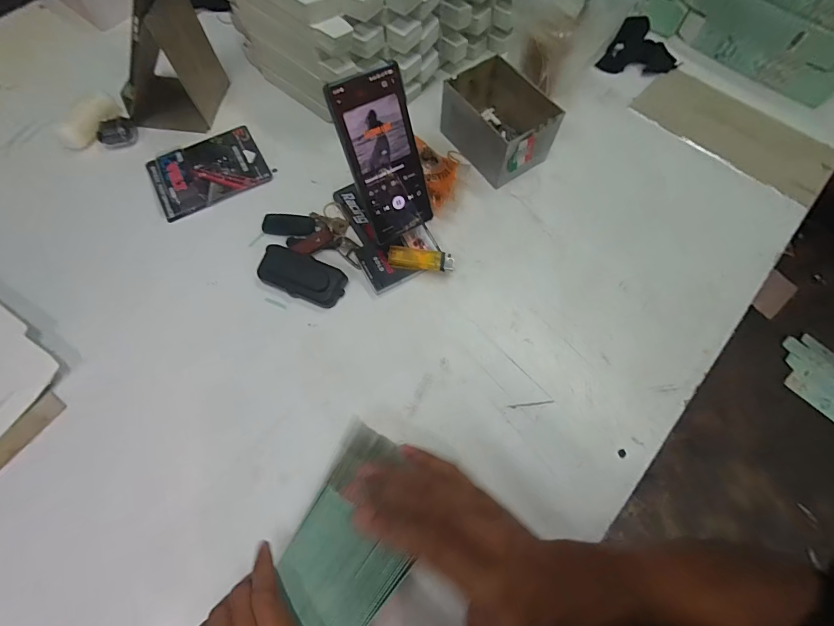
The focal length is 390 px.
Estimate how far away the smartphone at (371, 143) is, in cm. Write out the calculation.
Opposite edges: (357, 74), (409, 229)
Actual span across the line of sight ~ 16.7 cm
Apparent span = sqrt((409 - 357)**2 + (229 - 74)**2) = 163 px
Depth = focal length * actual span / apparent span = 390 * 16.7 / 163 = 40.0 cm
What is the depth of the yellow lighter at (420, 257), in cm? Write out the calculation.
Opposite edges: (387, 256), (453, 264)
Actual span across the line of sight ~ 8.2 cm
Apparent span = sqrt((453 - 387)**2 + (264 - 256)**2) = 66 px
Depth = focal length * actual span / apparent span = 390 * 8.2 / 66 = 48.5 cm
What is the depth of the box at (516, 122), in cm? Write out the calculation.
Opposite edges: (456, 76), (542, 162)
Actual span across the line of sight ~ 16.9 cm
Apparent span = sqrt((542 - 456)**2 + (162 - 76)**2) = 122 px
Depth = focal length * actual span / apparent span = 390 * 16.9 / 122 = 54.0 cm
